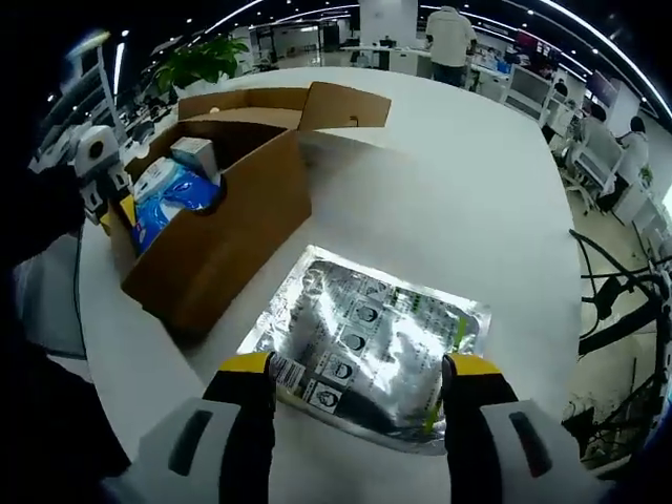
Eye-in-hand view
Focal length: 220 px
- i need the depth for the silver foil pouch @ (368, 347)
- 14.1 centimetres
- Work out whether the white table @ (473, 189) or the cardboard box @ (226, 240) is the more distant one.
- The white table
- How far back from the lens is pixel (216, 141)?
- 19.8 centimetres
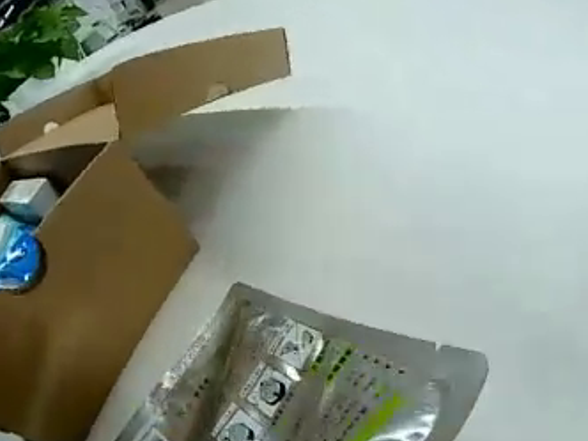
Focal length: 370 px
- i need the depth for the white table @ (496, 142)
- 21.0 centimetres
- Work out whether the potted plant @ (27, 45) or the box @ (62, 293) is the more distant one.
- The potted plant
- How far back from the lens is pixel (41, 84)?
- 72.4 centimetres
